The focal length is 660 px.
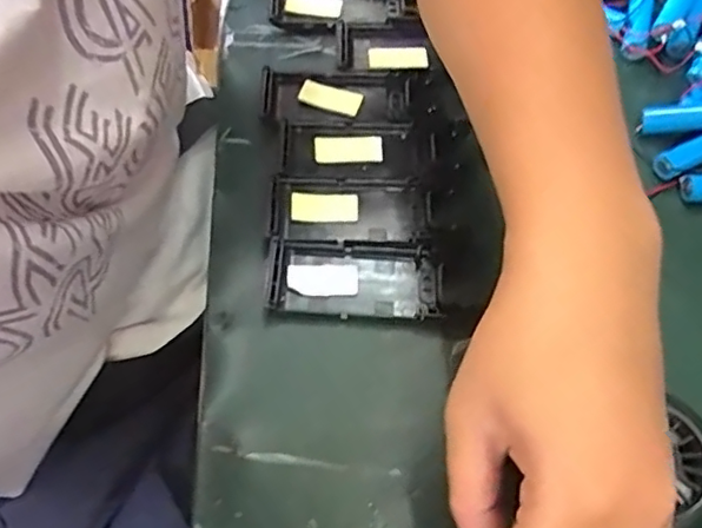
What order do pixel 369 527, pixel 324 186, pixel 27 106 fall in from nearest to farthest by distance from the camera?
pixel 27 106, pixel 369 527, pixel 324 186

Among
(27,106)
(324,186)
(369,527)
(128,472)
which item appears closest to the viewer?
(27,106)

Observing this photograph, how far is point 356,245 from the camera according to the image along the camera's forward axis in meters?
0.33

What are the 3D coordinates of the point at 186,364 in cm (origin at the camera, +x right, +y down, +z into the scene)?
(-10.1, 6.2, 40.8)

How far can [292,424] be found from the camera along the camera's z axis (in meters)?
0.30

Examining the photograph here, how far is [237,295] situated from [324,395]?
6.5cm

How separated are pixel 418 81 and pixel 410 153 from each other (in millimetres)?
49

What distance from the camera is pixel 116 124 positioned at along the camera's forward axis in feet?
0.87

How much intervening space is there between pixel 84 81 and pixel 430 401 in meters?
0.20

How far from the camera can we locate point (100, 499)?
0.38m

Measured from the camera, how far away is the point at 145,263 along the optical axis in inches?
14.76

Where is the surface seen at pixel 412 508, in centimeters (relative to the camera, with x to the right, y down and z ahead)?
(2.6, 10.3, 27.9)

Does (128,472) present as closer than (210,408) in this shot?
No

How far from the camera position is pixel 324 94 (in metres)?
0.38

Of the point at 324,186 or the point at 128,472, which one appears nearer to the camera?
the point at 324,186

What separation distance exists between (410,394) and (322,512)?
6.4 centimetres

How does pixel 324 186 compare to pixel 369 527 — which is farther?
pixel 324 186

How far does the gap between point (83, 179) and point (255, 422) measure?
126 millimetres

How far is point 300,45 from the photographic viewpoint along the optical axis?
408mm

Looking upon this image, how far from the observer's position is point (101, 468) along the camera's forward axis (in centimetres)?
39.0

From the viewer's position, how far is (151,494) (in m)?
0.38

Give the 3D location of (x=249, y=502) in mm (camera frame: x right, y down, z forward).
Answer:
(-43, 101, 279)

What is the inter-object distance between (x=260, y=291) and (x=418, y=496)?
4.72 inches
